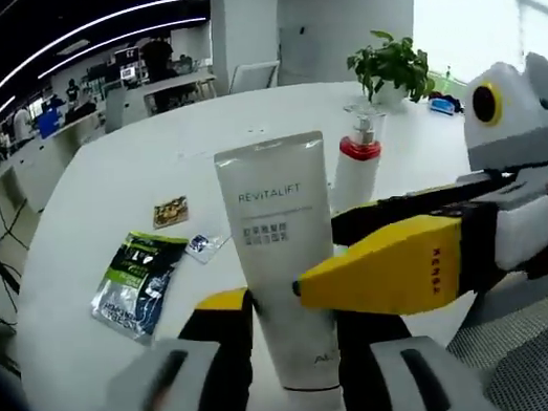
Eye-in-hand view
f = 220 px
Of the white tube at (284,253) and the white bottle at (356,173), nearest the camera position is the white tube.
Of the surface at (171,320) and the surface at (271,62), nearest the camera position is the surface at (171,320).
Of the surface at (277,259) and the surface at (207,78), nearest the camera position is the surface at (277,259).
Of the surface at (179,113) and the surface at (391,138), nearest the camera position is the surface at (391,138).
